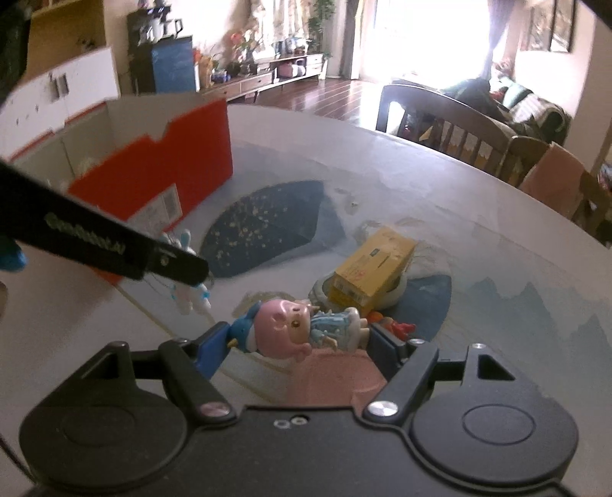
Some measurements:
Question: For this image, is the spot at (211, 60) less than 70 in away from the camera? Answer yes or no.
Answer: No.

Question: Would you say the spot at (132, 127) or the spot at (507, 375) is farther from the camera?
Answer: The spot at (132, 127).

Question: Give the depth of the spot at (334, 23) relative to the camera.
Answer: 128.3 in.

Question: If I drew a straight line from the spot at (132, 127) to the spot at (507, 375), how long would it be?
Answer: 20.6 in.

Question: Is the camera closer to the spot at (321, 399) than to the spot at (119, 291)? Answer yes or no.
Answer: Yes.

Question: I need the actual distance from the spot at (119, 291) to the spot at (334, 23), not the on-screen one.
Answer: 191.3 in.

